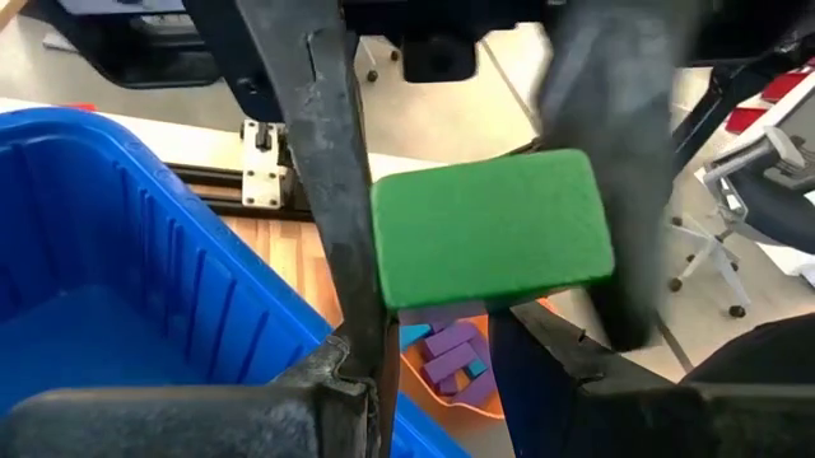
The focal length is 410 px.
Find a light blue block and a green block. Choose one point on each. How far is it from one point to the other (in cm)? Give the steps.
Light blue block: pixel (476, 368), depth ≈ 53.3 cm
Green block: pixel (525, 252), depth ≈ 5.3 cm
Difference in the image plane ≈ 18.8 cm
Depth difference = 53.3 − 5.3 = 48.0 cm
Distance = √(difference in the image plane² + depth difference²) = √(18.8² + 48.0²) = 51.6 cm
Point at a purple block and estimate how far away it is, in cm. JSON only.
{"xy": [437, 369], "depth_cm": 51.0}
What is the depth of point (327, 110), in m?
0.069
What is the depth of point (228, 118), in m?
1.881
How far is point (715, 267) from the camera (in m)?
2.496
